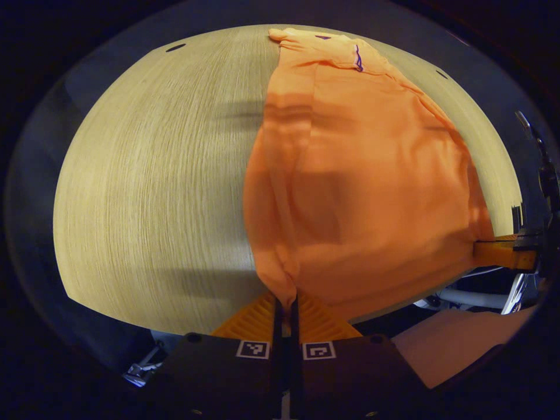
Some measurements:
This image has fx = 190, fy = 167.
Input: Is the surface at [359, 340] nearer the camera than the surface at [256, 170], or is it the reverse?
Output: the surface at [359, 340]
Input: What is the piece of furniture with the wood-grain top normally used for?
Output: It's a table, used for putting things on or working at.
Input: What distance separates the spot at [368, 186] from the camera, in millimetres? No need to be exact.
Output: 151 mm
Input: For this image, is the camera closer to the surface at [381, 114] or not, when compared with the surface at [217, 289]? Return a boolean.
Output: false
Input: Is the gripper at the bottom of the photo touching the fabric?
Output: Yes, it is.
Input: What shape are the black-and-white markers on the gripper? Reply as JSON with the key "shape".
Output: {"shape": "square"}
